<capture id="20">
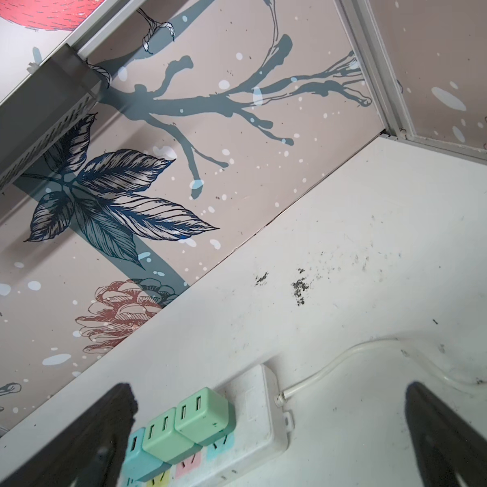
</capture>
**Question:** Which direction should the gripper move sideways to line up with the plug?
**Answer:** left

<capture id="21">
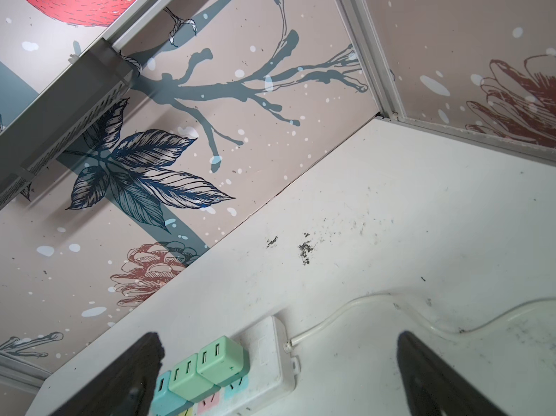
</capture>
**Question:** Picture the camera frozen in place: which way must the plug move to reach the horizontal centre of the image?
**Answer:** right

